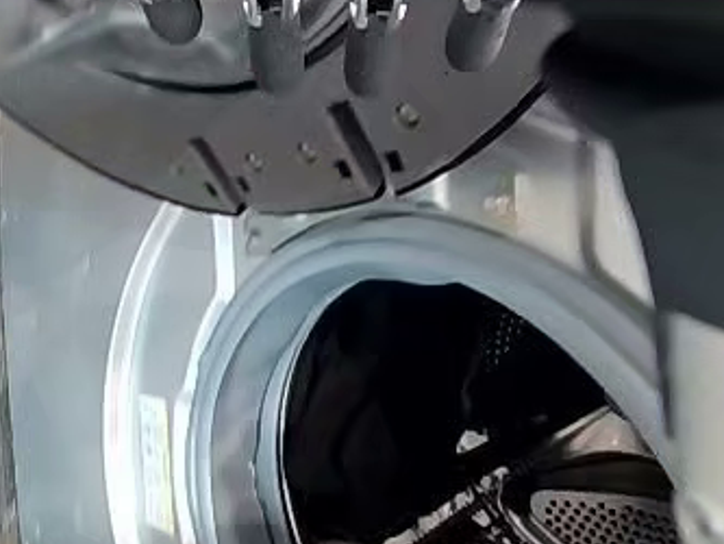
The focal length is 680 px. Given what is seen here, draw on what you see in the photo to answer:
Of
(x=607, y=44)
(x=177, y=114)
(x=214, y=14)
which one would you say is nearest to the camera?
(x=607, y=44)

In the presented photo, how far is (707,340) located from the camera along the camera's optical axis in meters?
0.077

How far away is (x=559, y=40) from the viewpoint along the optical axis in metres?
0.070

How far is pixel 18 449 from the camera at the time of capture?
0.599 meters

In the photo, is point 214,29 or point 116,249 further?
point 116,249

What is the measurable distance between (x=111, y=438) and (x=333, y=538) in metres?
0.180

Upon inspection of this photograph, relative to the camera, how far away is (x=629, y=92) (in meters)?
0.064

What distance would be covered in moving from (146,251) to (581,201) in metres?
0.304

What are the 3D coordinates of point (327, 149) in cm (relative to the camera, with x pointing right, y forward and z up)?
(-1.5, 29.5, 5.4)

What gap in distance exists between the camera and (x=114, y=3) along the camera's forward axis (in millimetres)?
273

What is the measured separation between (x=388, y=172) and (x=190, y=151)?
0.114m

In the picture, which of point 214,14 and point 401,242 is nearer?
point 214,14

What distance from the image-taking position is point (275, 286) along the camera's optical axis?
0.396m

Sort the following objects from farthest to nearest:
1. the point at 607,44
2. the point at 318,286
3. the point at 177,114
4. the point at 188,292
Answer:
1. the point at 188,292
2. the point at 318,286
3. the point at 177,114
4. the point at 607,44

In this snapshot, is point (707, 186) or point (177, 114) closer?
point (707, 186)

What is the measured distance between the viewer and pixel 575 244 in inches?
10.84

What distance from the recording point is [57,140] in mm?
381

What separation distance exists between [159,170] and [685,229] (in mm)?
329

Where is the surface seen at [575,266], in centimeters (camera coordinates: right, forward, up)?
(8.5, 27.7, 0.3)

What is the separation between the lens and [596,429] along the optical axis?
28.53 inches

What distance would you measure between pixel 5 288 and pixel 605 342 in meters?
0.524

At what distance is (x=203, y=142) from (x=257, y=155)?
0.032 m

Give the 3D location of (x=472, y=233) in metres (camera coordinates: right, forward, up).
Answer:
(0.049, 0.302, 0.017)
